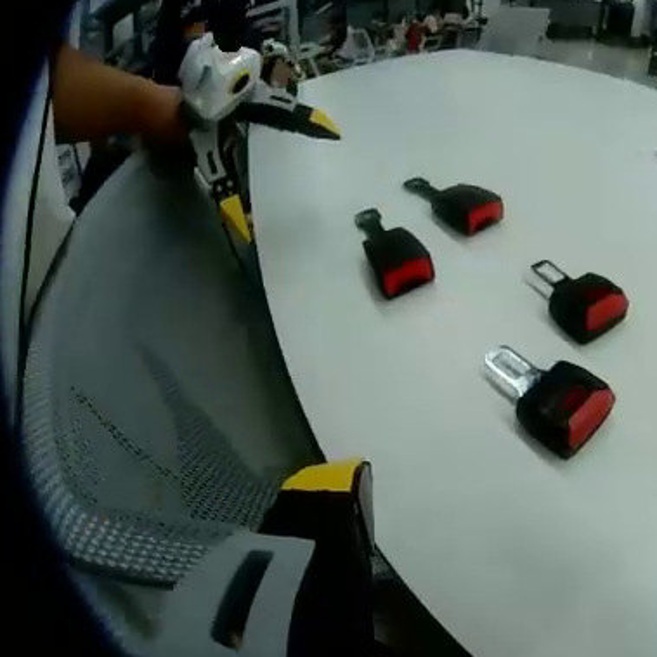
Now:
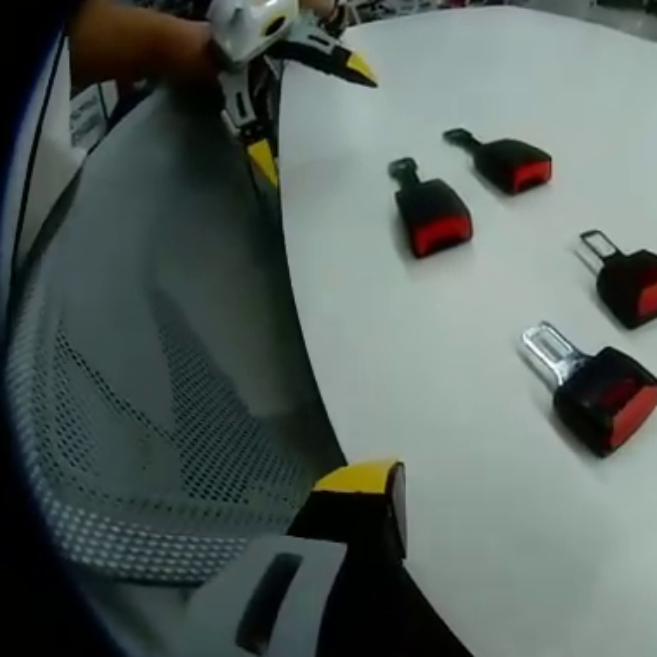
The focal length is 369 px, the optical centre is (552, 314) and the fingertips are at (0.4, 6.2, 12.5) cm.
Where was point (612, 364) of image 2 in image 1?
[565, 375]
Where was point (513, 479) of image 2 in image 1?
[485, 485]
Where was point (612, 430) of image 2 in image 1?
[569, 432]
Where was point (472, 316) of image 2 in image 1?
[438, 347]
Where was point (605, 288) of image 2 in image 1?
[557, 310]
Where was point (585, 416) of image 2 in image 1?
[544, 422]
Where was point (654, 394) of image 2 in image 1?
[605, 398]
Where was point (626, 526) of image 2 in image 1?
[593, 520]
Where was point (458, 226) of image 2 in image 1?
[421, 268]
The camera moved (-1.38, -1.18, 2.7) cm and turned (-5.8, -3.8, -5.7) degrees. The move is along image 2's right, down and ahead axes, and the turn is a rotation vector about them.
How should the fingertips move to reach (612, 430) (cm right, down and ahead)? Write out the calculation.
Match in image 1: (569, 432)
Lens distortion: small
Corrected for the turn = (569, 432) rotated by (5.8, 3.8, 5.7) degrees = (583, 395)
Shift in y = 395 − 430 = -35 px
Pixels from centre = 395 − 314 = 81 px
Depth = (focal length × move down − pixels from centre × move ahead) / shift = (369 × (-1.18) − 81 × 2.7) / (-35) = (-435.42 − 218.7) / (-35) = -654.12 / (-35) = 18.7 cm
Right of the camera ≈ 3.2 cm
Down from the camera ≈ 6.2 cm
From the fingertips = (right, down, depth) − fingertips = (3.2, 6.2, 18.7) − (0.4, 6.2, 12.5) = (2.8, 0.0, 6.2) cm
Would closing now pinch that exact spot? no
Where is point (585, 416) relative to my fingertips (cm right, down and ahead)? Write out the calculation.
Match in image 1: (544, 422)
Lens distortion: small
Corrected for the turn = (544, 422) rotated by (5.8, 3.8, 5.7) degrees = (560, 382)
Shift in y = 382 − 416 = -34 px
Pixels from centre = 382 − 314 = 68 px
Depth = (focal length × move down − pixels from centre × move ahead) / shift = (369 × (-1.18) − 68 × 2.7) / (-34) = (-435.42 − 183.6) / (-34) = -619.02 / (-34) = 18.2 cm
Right of the camera ≈ 1.7 cm
Down from the camera ≈ 5.2 cm
From the fingertips = (right, down, depth) − fingertips = (1.7, 5.2, 18.2) − (0.4, 6.2, 12.5) = (1.3, -1.0, 5.7) cm
Would closing now pinch that exact spot? no
